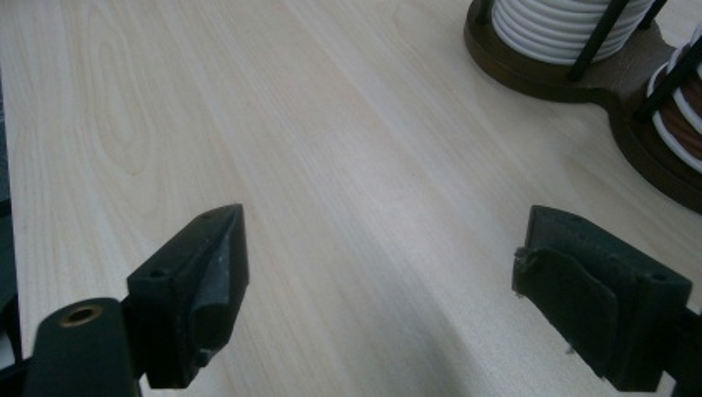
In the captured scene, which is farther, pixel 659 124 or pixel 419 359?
pixel 659 124

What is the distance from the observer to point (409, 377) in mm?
135

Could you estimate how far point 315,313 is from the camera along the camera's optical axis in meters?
0.149

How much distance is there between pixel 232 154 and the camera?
0.193m

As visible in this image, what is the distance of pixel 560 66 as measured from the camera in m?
0.195

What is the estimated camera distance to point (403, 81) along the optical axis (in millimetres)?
213

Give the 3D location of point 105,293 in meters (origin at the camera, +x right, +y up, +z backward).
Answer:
(-0.109, -0.042, -0.158)

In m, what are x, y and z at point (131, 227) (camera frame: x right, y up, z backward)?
(-0.107, -0.014, -0.174)

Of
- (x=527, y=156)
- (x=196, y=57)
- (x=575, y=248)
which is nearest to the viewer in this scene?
(x=575, y=248)

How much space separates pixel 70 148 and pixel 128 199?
5.7cm

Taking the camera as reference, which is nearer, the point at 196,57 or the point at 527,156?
the point at 527,156

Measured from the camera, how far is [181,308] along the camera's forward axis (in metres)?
0.064

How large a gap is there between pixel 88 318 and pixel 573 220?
10.0cm

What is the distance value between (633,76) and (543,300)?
17.4cm

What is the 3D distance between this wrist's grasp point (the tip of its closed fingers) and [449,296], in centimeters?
6.0

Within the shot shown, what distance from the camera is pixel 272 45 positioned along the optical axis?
0.236 meters

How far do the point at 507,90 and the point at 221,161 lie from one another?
16.5 centimetres

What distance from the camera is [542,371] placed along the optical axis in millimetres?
133

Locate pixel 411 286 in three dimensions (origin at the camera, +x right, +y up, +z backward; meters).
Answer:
(0.026, -0.038, -0.152)

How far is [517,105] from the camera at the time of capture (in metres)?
0.200

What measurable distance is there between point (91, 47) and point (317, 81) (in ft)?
0.540

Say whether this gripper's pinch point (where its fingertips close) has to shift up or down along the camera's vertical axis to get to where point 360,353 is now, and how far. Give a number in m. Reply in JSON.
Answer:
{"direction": "down", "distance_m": 0.054}

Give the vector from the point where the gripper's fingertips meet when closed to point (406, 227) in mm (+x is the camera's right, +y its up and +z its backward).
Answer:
(17, -7, -54)

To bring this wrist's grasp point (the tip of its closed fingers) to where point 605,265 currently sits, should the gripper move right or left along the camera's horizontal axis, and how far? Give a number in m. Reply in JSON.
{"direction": "right", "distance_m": 0.041}

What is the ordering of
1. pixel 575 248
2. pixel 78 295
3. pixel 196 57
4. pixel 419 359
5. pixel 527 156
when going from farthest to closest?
pixel 196 57, pixel 527 156, pixel 78 295, pixel 419 359, pixel 575 248
